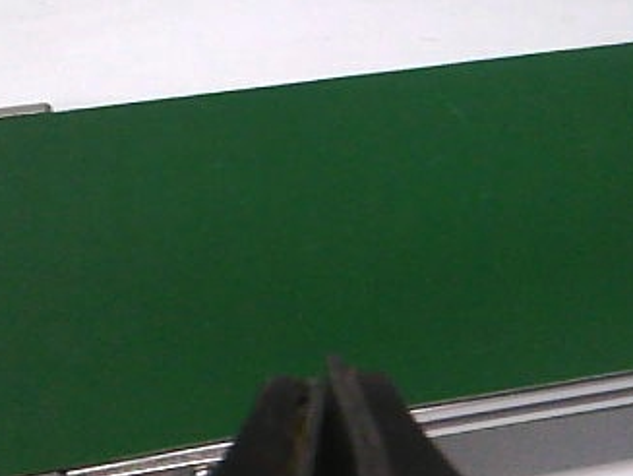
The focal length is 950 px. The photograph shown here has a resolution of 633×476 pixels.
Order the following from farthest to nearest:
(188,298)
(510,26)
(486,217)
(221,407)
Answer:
(510,26) > (486,217) > (188,298) > (221,407)

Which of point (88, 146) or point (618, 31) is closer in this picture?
point (88, 146)

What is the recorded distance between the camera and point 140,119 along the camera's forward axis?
0.37m

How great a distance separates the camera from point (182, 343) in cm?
30.8

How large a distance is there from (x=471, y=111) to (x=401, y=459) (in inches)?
11.61

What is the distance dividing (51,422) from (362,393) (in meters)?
0.20

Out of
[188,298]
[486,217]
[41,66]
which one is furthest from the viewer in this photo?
[41,66]

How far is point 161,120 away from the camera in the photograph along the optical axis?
367 millimetres

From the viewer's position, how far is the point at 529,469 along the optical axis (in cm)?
35.3

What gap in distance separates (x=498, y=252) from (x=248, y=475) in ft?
0.83

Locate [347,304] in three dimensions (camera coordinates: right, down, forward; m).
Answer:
(0.010, 0.022, 0.319)

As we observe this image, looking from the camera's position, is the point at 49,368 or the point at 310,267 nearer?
the point at 49,368

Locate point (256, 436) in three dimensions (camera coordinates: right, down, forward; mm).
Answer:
(-6, 21, 99)

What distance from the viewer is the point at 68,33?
493 millimetres

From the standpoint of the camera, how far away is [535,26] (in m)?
0.51

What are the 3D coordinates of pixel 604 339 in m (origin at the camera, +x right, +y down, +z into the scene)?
(0.095, 0.033, 0.313)

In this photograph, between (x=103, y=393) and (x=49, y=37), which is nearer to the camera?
(x=103, y=393)

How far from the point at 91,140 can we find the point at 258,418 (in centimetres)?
27.4

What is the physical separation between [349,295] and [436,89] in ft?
0.35

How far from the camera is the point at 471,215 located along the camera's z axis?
1.127 ft

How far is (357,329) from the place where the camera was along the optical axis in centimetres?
31.3

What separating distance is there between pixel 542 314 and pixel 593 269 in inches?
1.07

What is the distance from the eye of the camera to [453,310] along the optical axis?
0.32 m
